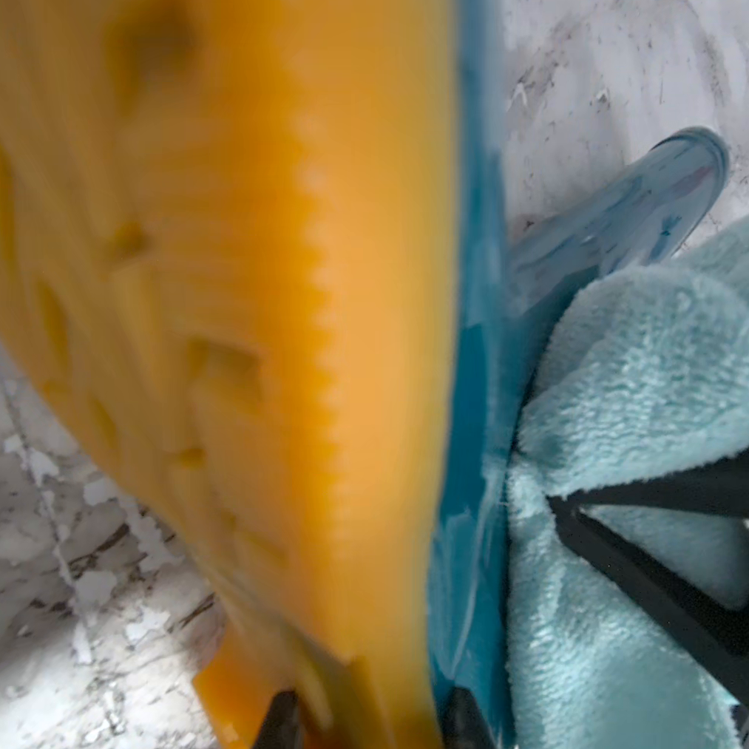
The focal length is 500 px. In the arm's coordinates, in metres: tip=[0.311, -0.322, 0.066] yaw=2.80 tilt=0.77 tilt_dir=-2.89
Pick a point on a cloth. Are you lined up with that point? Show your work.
Cloth: at (699, 350)
Where the gripper would land if lowered straight down: (235, 613)
Offset right in the picture ≈ 0.068 m
Offset up in the picture ≈ 0.066 m
Picture right, in the arm's axes = (cos(yaw), sin(yaw)) = (cos(2.80), sin(2.80)) = (-0.942, 0.335)
Picture up, in the arm's axes = (-sin(yaw), cos(yaw)) = (-0.335, -0.942)
Move = offset right × picture right + offset up × picture up = 0.068 × (-0.942, 0.335) + 0.066 × (-0.335, -0.942) = (-0.086, -0.039) m
New position = tip + move = (0.311, -0.322) + (-0.086, -0.039) = (0.225, -0.361) m
Length of the move = √((-0.086)² + (-0.039)²) = 0.094 m
Lined up (within 0.02 m)? 0.094 ≥ 0.02, so no
